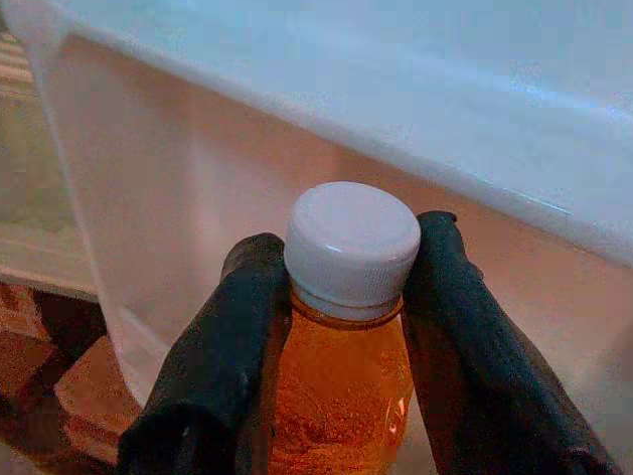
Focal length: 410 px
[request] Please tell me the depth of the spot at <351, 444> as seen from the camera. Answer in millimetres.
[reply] 107 millimetres
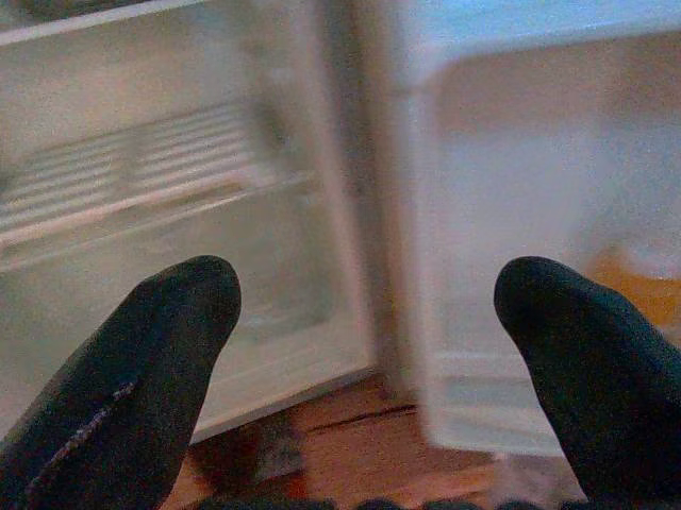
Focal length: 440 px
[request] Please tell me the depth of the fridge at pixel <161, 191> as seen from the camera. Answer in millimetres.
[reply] 407 millimetres
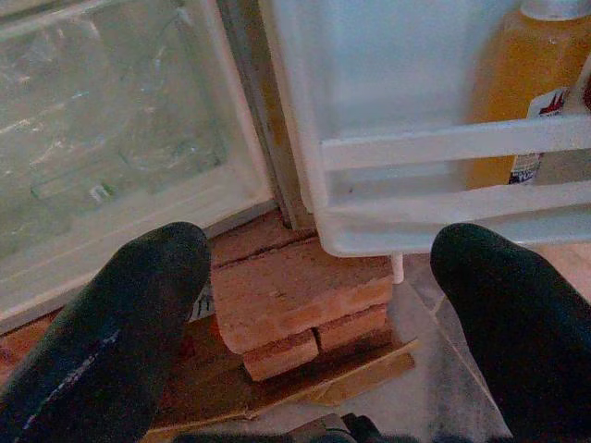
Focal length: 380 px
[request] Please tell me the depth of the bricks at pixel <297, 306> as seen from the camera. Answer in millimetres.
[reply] 405 millimetres
